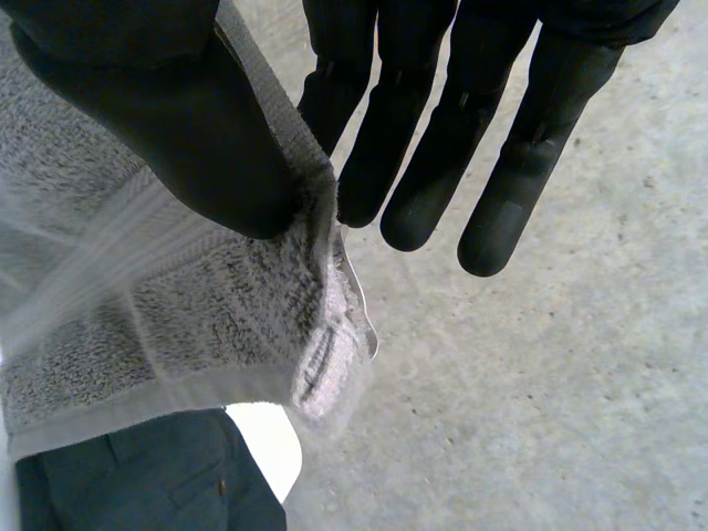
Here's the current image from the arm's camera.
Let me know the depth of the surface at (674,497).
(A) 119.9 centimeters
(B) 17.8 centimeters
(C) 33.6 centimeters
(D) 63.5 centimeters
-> (D)
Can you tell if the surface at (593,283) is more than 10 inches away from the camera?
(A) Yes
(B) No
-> (A)
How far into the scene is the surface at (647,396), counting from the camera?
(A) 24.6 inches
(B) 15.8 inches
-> (A)
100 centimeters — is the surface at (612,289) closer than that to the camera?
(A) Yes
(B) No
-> (A)
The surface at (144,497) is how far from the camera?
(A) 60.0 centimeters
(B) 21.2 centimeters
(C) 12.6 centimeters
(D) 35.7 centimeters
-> (D)
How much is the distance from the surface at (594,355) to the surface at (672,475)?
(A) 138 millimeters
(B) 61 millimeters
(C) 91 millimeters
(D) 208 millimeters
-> (D)
